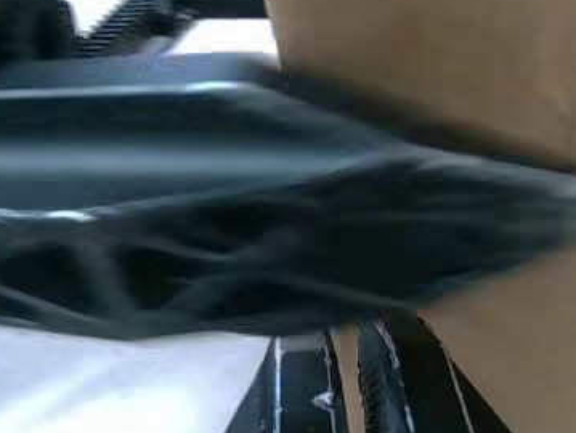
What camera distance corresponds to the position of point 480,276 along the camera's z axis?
69mm

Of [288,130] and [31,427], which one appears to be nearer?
[288,130]

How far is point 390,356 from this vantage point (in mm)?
71

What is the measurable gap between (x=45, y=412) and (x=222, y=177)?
0.13 metres

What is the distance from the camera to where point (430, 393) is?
67 mm

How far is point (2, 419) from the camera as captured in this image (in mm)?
166

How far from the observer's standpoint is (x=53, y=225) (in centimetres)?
6.2

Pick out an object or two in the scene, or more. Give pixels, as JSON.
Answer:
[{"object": "paper", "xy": [498, 113]}]

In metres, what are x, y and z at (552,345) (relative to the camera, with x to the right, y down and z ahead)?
(0.035, 0.017, 0.083)

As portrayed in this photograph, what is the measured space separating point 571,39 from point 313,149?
0.092ft

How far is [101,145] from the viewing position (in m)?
0.06

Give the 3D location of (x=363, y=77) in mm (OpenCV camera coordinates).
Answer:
(8, -14, 66)

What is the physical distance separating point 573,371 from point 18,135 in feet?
0.25

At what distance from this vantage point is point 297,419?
65 mm

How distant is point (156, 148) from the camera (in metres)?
0.06

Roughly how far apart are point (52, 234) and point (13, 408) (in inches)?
5.04

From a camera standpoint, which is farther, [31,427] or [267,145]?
[31,427]
